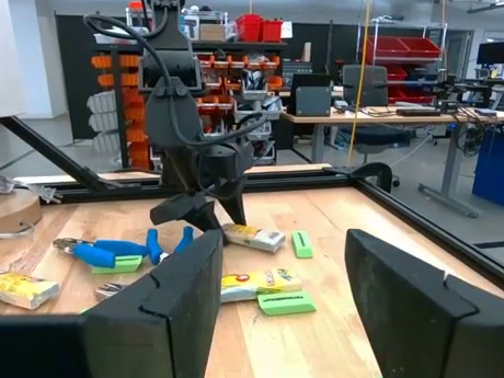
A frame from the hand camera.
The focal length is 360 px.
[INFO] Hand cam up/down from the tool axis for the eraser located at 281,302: down
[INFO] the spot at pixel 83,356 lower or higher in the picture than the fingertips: lower
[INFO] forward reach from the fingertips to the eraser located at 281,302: 19.8cm
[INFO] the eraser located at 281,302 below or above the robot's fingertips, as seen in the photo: below
